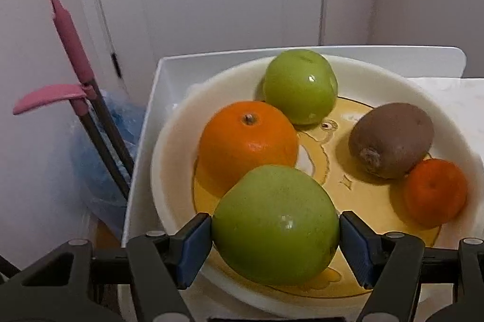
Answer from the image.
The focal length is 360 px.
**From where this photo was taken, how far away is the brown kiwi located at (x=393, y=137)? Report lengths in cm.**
It's 20 cm away.

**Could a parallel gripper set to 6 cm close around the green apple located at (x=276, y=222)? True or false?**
true

